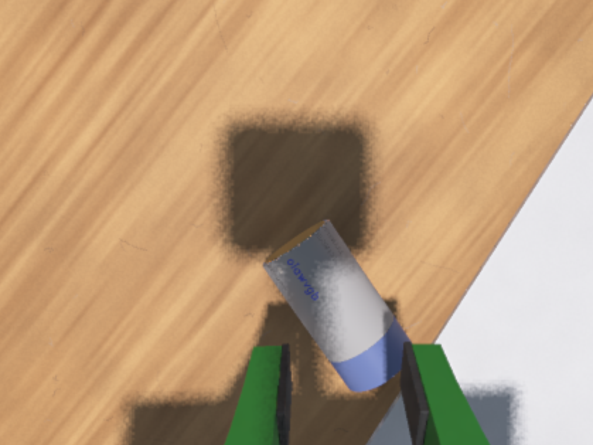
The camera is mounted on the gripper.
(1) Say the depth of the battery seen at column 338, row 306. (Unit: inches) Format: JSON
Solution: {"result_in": 5.2}
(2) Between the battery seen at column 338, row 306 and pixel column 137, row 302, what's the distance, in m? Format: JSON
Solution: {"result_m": 0.073}
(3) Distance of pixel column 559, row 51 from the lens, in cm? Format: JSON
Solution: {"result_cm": 15.2}
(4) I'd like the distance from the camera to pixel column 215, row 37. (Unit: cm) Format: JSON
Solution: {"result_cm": 15.0}
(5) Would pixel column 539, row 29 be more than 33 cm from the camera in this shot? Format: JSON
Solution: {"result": false}
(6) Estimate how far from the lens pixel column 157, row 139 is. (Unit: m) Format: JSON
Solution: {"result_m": 0.153}
